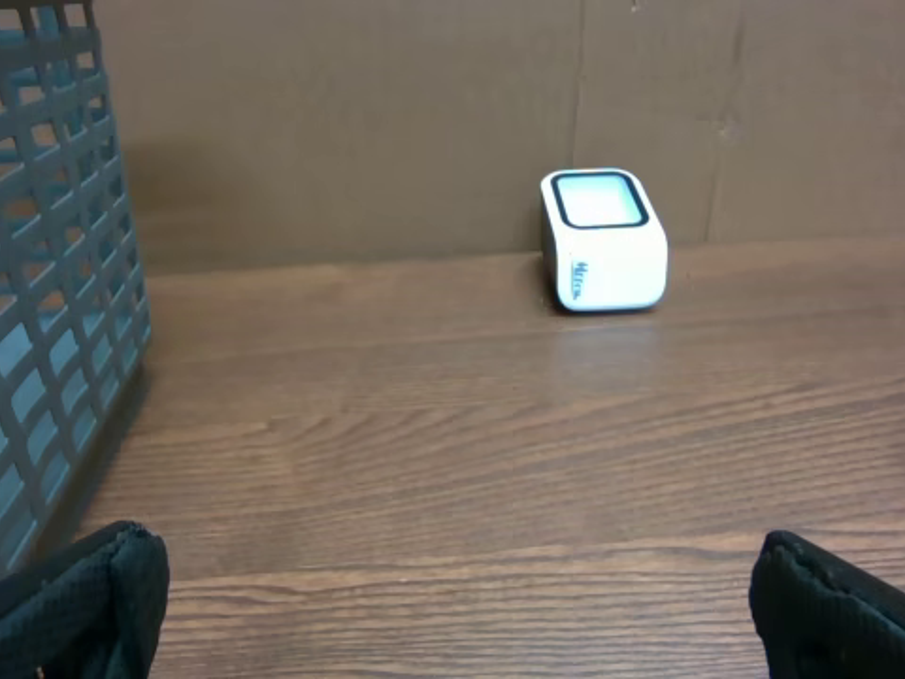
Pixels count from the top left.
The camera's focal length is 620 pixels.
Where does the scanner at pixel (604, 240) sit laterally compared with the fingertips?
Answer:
Right by 11.8 cm
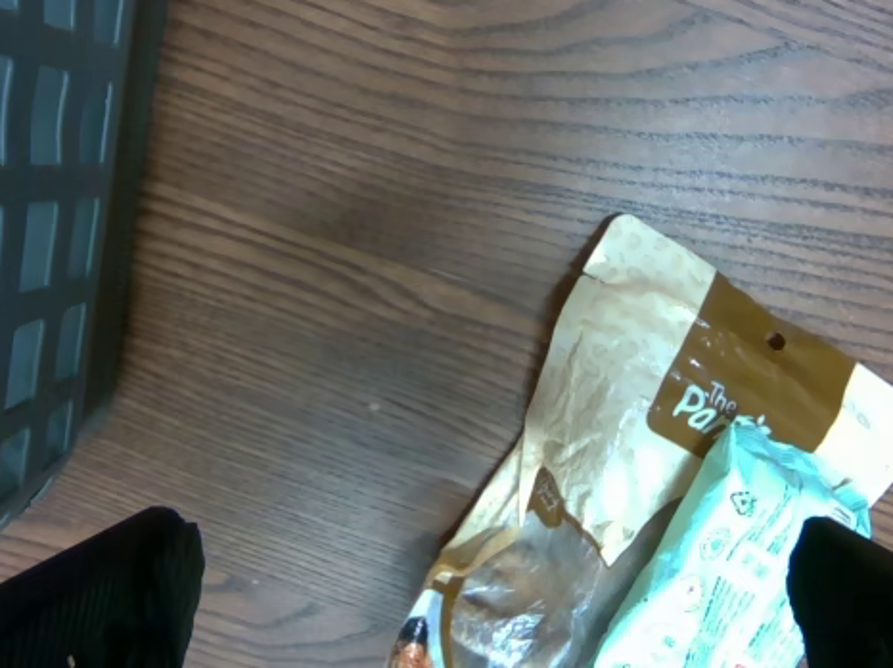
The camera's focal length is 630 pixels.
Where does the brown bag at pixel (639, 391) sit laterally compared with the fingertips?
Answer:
Right by 5.4 cm
